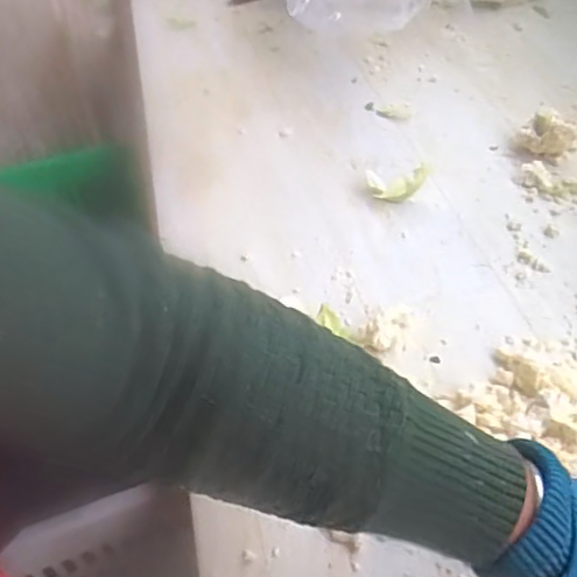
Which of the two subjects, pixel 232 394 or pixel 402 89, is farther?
pixel 402 89

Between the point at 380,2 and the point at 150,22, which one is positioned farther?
the point at 150,22

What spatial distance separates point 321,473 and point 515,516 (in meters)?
0.093

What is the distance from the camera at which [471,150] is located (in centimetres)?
77.6

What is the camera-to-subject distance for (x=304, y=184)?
761 millimetres

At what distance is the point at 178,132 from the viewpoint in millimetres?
863

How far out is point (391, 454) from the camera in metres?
0.332

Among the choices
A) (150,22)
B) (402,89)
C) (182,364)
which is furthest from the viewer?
(150,22)

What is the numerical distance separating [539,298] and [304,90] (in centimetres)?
46.9

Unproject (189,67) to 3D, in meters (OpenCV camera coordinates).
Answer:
(-0.155, -0.348, 0.999)

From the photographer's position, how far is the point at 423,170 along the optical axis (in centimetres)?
71.5

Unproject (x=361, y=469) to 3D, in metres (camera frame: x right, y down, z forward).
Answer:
(0.035, 0.085, 0.330)

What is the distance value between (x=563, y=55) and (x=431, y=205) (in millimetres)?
395

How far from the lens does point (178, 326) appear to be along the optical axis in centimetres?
31.0

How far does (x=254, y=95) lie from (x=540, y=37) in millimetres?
446

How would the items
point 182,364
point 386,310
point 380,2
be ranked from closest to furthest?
point 182,364 → point 386,310 → point 380,2

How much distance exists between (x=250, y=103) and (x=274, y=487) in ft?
2.184

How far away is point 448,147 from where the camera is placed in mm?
791

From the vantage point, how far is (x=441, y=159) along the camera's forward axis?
0.765 metres

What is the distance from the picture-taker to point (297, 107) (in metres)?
0.876

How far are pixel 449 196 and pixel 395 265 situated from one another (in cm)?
12.2

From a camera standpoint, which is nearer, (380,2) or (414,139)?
(414,139)

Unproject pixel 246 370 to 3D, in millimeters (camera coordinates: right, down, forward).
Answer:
(-20, 37, 322)
